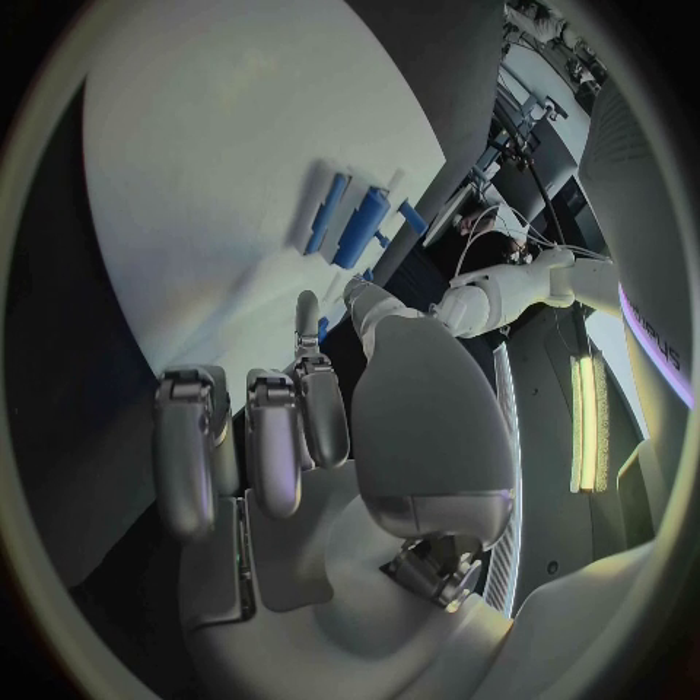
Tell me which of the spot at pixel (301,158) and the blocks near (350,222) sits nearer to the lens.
Looks like the spot at pixel (301,158).
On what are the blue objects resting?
A white tabletop
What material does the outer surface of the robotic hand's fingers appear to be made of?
Metal or hard plastic
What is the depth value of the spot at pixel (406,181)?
I'd estimate 19.1cm.
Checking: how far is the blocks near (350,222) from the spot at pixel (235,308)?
It's about 9.8cm.
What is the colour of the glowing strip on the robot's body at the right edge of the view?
Purple
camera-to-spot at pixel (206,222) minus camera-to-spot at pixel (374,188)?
My estimate is -5.4cm.
